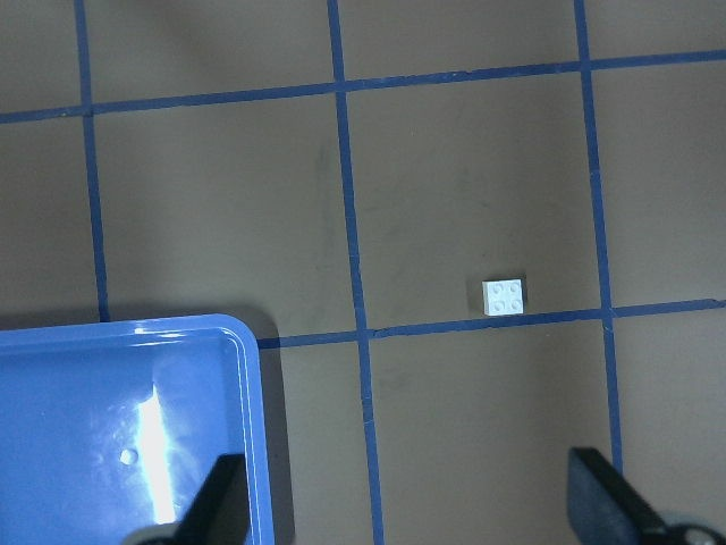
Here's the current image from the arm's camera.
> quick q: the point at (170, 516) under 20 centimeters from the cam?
nope
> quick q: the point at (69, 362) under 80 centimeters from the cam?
yep
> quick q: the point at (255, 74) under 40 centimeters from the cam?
nope
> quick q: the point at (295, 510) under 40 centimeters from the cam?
nope
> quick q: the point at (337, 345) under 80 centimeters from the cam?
yep
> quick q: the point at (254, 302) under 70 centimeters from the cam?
yep
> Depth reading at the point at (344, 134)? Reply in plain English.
Its depth is about 50.9 centimeters.
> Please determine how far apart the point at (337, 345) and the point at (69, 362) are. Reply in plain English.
About 25.9 centimeters, straight-line.
